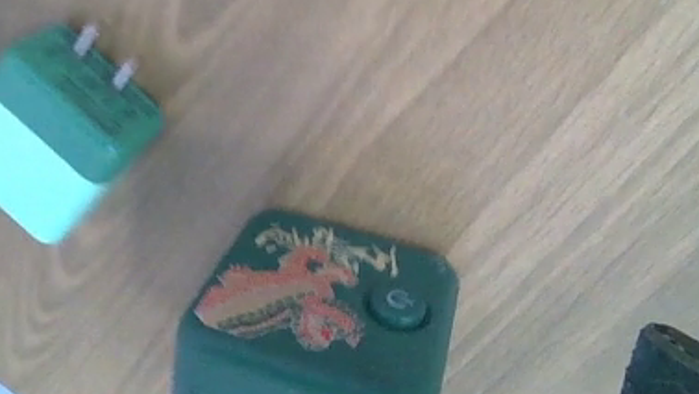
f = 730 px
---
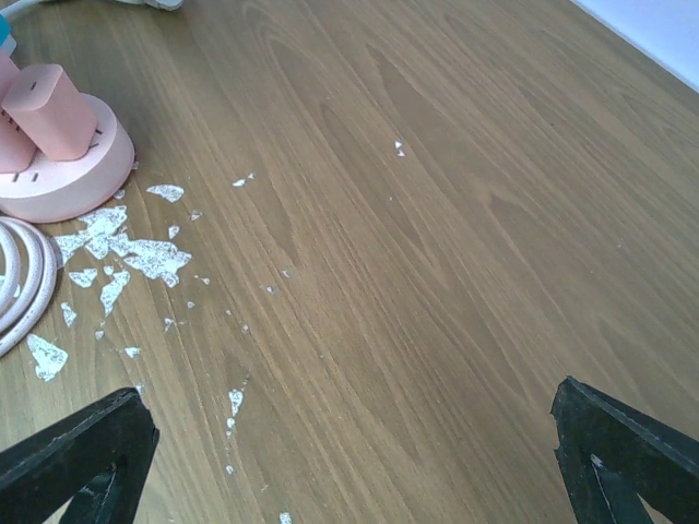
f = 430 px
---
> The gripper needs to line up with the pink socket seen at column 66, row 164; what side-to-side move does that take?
Left: 18.8 centimeters.
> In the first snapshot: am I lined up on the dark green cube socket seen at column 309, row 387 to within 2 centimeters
No.
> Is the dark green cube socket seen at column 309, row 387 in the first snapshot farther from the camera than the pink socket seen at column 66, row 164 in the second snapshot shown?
No.
